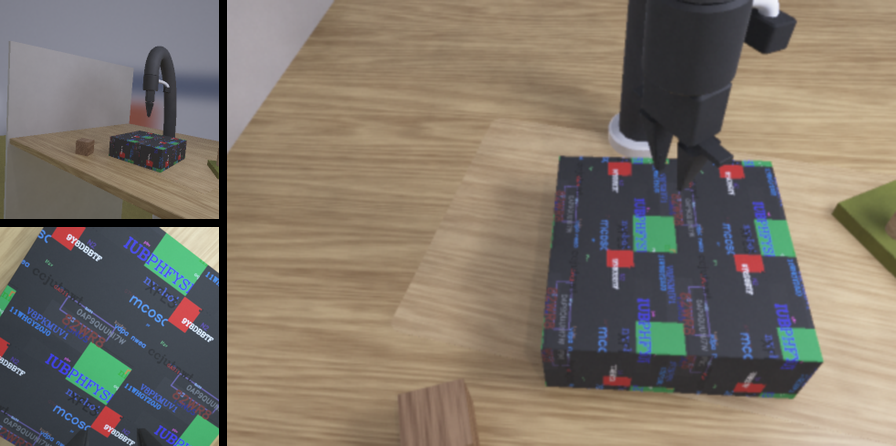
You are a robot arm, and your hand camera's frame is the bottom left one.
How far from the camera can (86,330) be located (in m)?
0.201

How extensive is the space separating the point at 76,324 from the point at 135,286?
6.3 cm

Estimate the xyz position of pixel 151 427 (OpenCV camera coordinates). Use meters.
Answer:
(0.041, 0.089, 0.214)

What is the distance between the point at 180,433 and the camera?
0.704 feet

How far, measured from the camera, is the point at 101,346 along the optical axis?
0.203 m

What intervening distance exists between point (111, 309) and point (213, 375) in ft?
0.379

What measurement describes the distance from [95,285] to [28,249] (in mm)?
133

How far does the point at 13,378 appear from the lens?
0.207 metres

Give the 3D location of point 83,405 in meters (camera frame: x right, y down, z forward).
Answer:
(-0.025, 0.066, 0.211)

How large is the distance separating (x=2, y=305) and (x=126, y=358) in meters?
0.120

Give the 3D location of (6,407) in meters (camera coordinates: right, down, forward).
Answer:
(-0.097, 0.067, 0.211)

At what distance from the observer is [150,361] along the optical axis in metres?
0.205

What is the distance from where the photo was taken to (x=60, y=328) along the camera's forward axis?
201 mm

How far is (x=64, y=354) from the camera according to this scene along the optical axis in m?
0.204

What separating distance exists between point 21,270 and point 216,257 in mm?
230

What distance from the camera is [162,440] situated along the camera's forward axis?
0.708ft

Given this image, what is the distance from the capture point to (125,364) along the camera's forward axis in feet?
0.674
